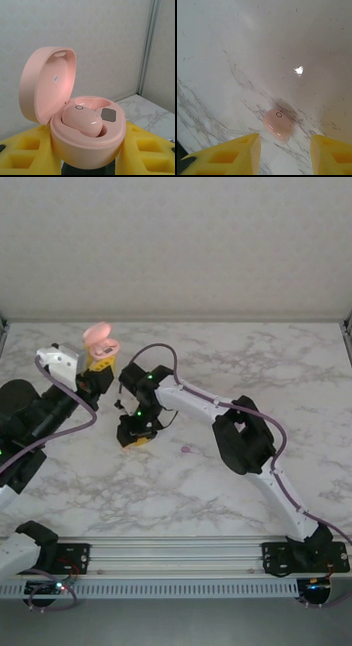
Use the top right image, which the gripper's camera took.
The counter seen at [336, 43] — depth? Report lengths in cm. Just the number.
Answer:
7.3
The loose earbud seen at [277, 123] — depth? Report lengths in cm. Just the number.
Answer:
10.1
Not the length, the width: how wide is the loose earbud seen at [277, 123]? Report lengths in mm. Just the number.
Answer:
15
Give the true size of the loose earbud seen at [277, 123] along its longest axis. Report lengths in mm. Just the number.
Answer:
22
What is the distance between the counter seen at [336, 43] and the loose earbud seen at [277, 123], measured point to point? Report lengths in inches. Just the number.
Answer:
2.4
